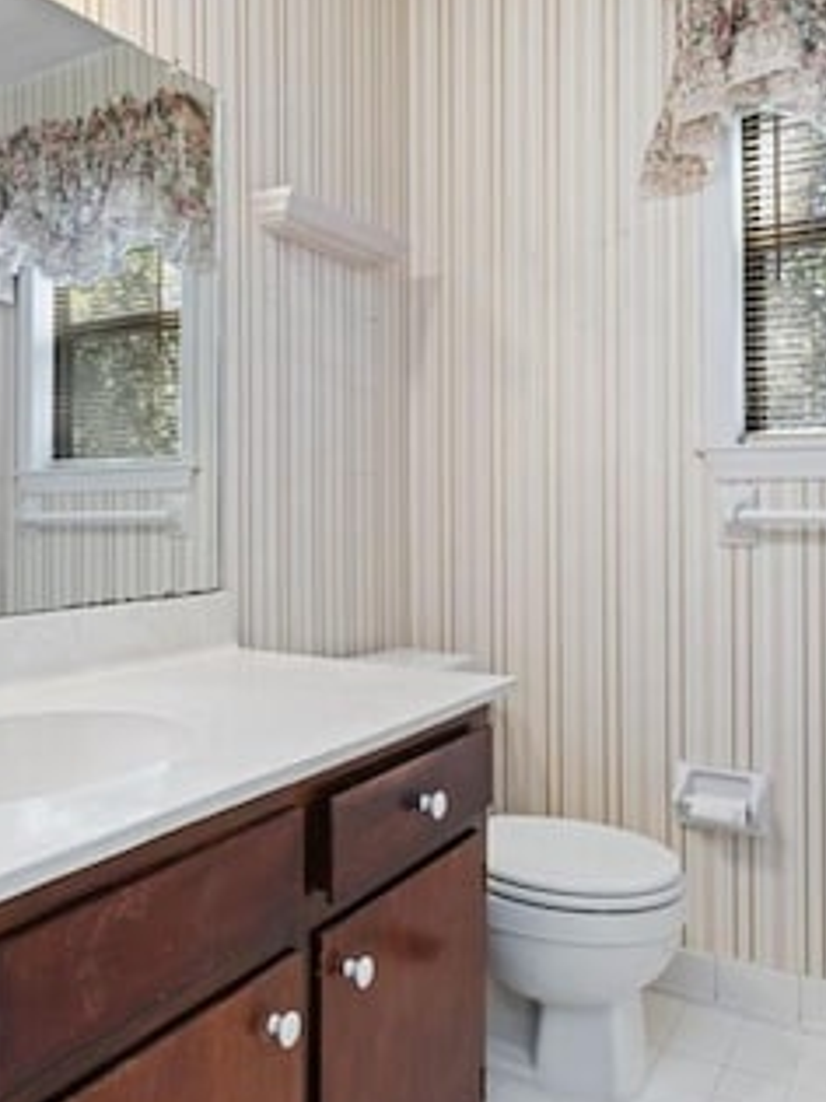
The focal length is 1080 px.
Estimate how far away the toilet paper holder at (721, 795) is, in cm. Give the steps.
Edge pixels: (672, 800), (769, 800)
Real size ≈ 20.2 cm
Size in the image = 769 − 672 = 97 px
Depth = focal length × real size / size in the image = 1080 × 20.2 / 97 = 224.9 cm
